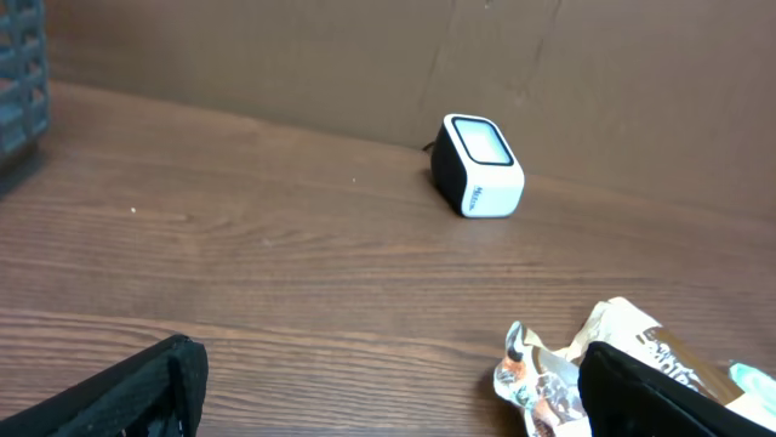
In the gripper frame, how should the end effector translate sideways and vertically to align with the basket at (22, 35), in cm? 27.5 centimetres to the left / 6.6 centimetres up
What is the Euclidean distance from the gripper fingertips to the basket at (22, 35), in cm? 37.9 centimetres
